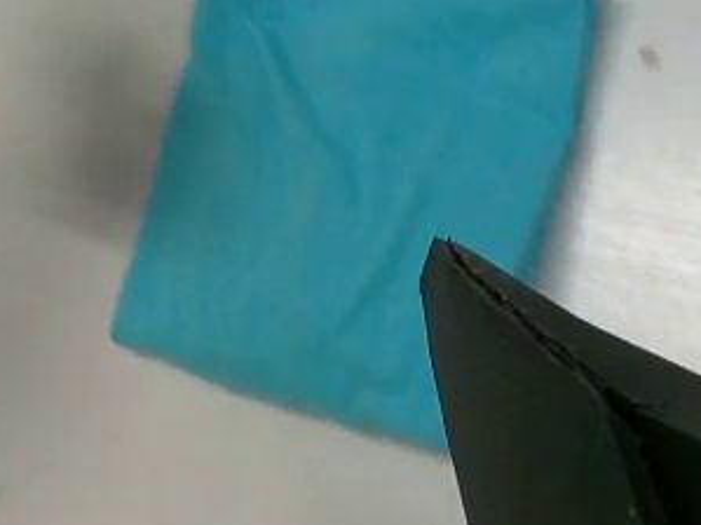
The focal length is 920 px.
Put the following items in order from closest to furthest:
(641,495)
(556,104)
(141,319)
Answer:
(641,495) < (556,104) < (141,319)

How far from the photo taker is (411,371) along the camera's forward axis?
0.36 m

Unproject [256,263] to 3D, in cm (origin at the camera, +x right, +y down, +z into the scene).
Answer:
(-4.1, 0.0, 40.0)

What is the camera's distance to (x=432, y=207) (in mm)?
372

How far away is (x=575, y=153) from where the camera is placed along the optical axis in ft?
1.25

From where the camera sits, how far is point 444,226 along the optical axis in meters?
0.37

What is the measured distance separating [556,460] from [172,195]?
1.153 feet

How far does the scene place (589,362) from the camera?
3.96 inches

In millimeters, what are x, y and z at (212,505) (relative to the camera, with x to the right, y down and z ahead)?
(-63, 109, 423)

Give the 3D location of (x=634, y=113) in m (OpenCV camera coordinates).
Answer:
(0.110, -0.059, 0.373)

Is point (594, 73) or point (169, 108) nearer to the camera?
point (594, 73)

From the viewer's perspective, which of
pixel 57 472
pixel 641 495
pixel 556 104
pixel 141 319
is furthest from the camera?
pixel 57 472

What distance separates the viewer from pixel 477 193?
367mm

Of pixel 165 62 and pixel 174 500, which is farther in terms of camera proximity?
pixel 165 62

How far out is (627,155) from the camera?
372mm

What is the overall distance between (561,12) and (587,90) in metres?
0.04

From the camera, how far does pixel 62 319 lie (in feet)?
1.57

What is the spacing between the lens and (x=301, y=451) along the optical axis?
40.9 centimetres

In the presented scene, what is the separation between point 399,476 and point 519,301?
11.07 inches

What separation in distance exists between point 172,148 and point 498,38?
16.2 cm

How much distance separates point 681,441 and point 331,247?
0.31 metres

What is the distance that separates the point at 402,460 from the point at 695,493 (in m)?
0.32

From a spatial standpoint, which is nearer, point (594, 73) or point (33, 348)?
point (594, 73)
